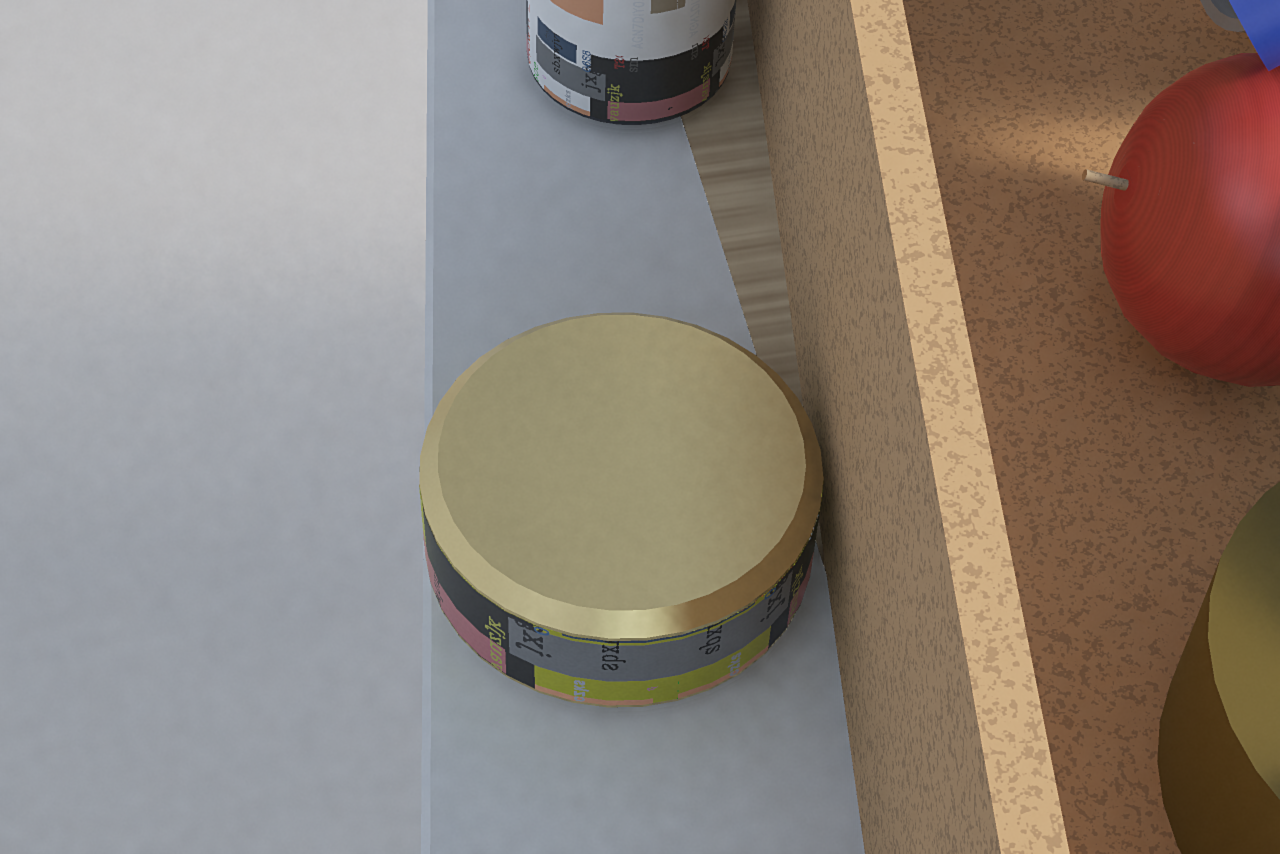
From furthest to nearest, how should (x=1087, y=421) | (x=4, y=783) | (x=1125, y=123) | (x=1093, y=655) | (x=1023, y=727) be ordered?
1. (x=4, y=783)
2. (x=1125, y=123)
3. (x=1087, y=421)
4. (x=1093, y=655)
5. (x=1023, y=727)

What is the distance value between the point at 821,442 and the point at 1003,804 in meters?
0.177

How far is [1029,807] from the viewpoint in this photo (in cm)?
34.5

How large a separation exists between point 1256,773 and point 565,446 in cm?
15.4

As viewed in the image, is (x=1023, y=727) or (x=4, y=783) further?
(x=4, y=783)

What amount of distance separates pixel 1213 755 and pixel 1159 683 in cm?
5.1

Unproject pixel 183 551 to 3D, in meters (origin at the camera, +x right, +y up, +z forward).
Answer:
(-0.243, -0.066, 1.243)

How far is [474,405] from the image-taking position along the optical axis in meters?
0.495

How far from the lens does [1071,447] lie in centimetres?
53.3

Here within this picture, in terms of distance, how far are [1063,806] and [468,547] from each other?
0.132 m

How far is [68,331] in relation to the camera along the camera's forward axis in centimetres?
133.2

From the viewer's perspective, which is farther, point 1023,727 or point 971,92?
point 971,92

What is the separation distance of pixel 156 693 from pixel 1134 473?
763 millimetres

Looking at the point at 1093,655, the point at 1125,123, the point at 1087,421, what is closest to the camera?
the point at 1093,655

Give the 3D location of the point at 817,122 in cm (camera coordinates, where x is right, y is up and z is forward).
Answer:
(3.8, 6.5, 50.1)

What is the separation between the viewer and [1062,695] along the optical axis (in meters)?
0.493

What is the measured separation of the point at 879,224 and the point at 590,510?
9.3cm

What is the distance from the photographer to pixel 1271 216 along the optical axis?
1.607ft

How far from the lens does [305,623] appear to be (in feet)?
3.996

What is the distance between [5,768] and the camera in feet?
3.813

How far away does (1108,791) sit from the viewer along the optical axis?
18.86 inches

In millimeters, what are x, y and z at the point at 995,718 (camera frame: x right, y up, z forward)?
(54, -44, 354)

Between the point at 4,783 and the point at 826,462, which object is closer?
the point at 826,462
